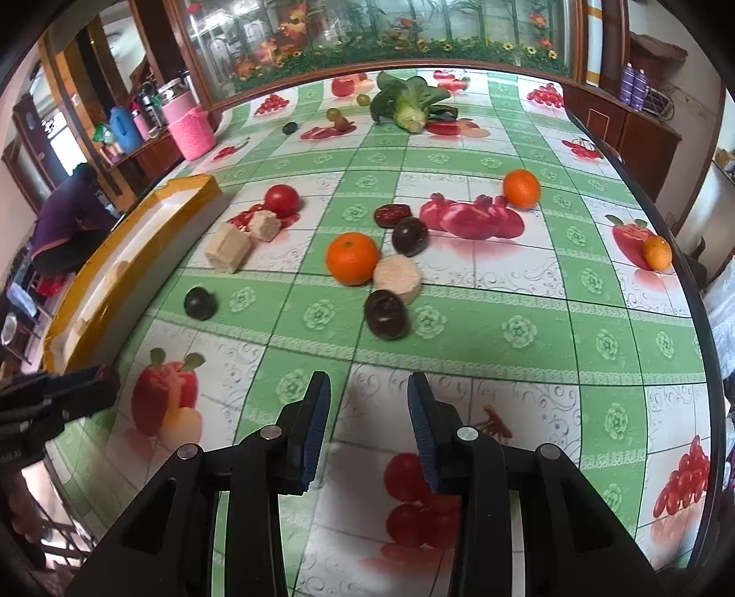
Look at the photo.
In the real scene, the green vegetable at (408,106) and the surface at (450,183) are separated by 15.5 centimeters, point to point.
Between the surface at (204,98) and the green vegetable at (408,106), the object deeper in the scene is the surface at (204,98).
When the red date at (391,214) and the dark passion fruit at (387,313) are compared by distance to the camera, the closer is the dark passion fruit.
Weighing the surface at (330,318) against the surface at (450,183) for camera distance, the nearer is the surface at (330,318).
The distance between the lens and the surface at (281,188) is 22.8 centimeters.
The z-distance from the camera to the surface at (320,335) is 17.1 centimeters.
